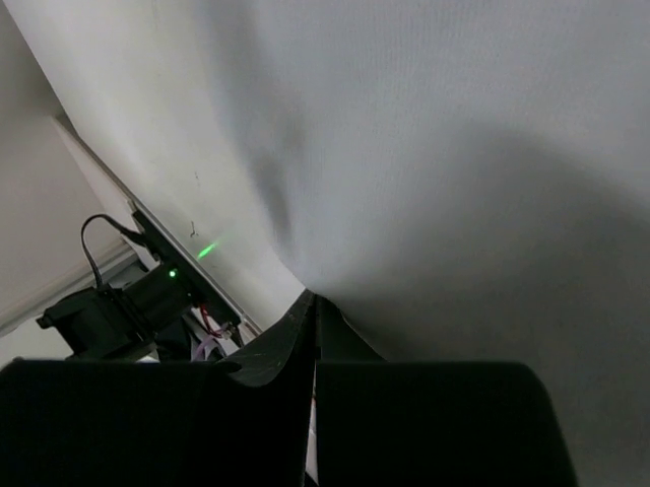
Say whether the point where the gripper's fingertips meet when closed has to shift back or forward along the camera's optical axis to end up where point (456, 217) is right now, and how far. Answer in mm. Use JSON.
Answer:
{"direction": "back", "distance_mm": 43}

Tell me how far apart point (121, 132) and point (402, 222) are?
301 millimetres

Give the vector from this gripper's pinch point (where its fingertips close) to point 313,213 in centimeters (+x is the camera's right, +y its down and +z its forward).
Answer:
(-0.3, -3.0, 1.5)

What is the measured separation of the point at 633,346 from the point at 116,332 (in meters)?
0.412

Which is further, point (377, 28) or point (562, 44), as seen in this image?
point (377, 28)

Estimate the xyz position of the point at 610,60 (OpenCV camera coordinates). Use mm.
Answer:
(45, -30, 65)

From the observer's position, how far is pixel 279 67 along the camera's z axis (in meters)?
0.128

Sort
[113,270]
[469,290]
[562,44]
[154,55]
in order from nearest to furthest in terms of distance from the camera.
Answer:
[562,44] < [469,290] < [154,55] < [113,270]

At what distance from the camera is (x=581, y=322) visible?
9.6 cm

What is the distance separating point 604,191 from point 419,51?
4.8 cm

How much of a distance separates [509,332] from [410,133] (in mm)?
64

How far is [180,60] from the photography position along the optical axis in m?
0.177

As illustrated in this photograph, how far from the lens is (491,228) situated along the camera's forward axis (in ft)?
0.329

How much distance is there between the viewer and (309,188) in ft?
0.508

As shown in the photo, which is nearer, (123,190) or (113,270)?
(123,190)

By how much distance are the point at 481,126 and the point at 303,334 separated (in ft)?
0.209

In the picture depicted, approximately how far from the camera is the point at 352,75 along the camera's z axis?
10.6 centimetres

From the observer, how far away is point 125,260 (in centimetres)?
79.0

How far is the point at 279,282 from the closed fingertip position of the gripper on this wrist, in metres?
0.105

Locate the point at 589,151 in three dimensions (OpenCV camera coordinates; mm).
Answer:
(48, -17, 74)

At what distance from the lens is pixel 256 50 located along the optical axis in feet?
0.432

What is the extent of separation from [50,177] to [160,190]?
0.342 m

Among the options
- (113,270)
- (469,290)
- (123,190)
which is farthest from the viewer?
(113,270)

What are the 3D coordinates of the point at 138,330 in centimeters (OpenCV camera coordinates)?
(-20.1, 9.2, 40.7)

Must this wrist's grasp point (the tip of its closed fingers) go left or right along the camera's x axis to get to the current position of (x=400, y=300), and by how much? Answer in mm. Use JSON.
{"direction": "right", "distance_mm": 31}

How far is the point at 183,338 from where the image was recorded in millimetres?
597

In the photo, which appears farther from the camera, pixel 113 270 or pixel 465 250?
pixel 113 270
